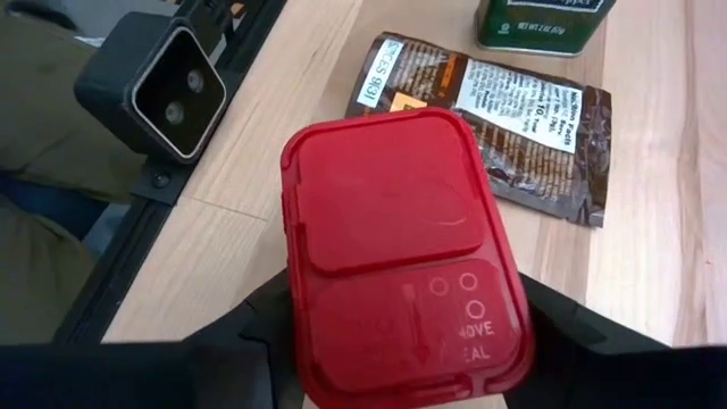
Comparing the surface at x=637, y=273 and the surface at x=326, y=39, the more distant object is the surface at x=326, y=39.
Between the surface at x=627, y=113 and the surface at x=417, y=272, the one that comes first in depth is the surface at x=417, y=272.
Between the surface at x=407, y=334 and the surface at x=180, y=168, the one that comes first in depth is the surface at x=407, y=334.
The surface at x=280, y=284 sits 84 millimeters from the camera.
The distance separating the surface at x=180, y=168 and the surface at x=326, y=39 is roughly 106 millimeters.
